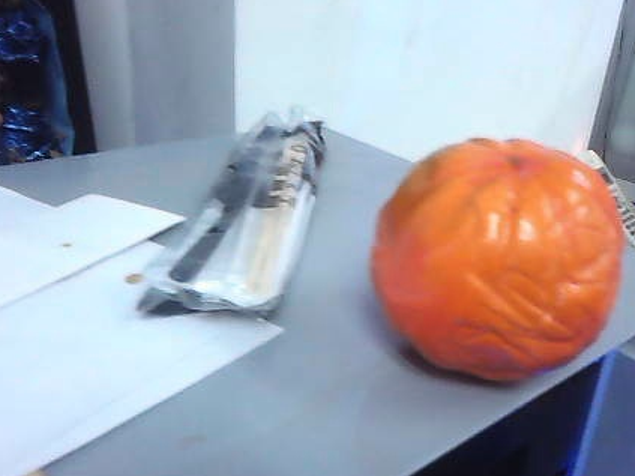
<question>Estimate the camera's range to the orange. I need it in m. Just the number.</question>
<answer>0.181</answer>
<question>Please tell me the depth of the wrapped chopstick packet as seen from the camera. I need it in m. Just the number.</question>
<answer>0.306</answer>
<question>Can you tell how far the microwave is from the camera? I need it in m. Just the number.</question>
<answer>0.199</answer>
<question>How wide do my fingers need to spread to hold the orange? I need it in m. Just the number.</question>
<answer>0.072</answer>
